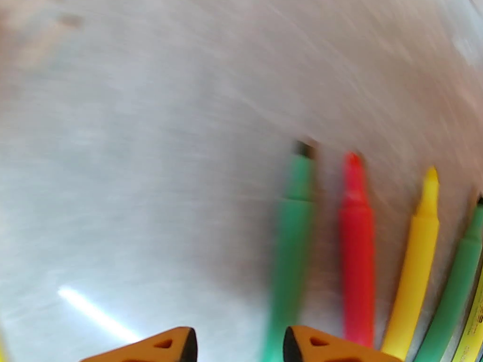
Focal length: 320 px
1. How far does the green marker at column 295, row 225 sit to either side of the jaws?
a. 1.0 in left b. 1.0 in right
b
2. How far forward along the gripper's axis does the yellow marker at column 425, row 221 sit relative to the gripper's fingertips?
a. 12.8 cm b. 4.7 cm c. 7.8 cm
b
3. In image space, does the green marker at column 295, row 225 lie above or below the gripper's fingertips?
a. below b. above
b
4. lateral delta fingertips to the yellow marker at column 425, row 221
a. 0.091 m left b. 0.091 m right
b
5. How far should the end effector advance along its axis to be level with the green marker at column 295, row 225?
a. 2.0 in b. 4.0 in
a
